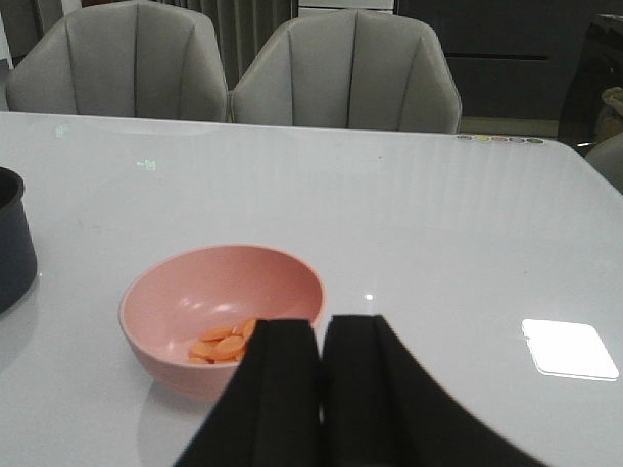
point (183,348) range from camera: 365 millimeters.
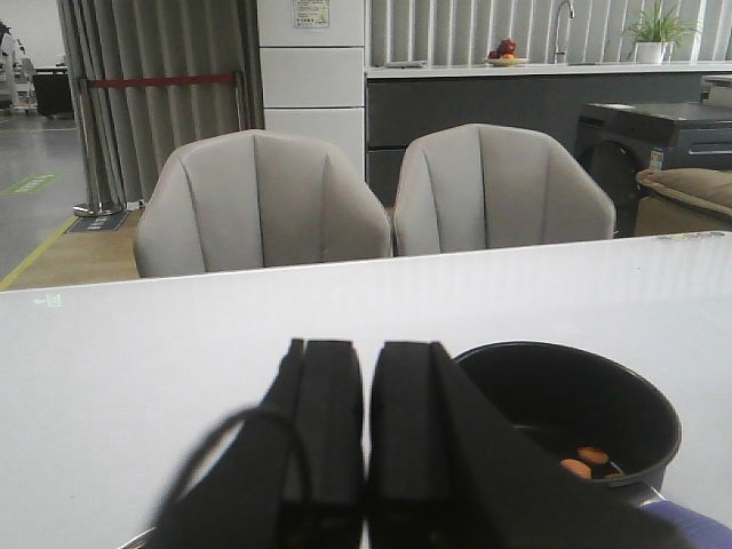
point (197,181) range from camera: 1042 millimeters.
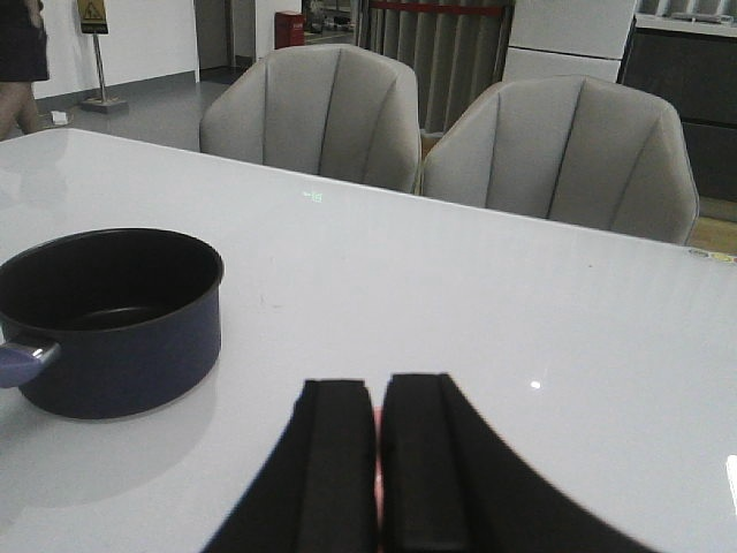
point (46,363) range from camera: 370 millimeters.
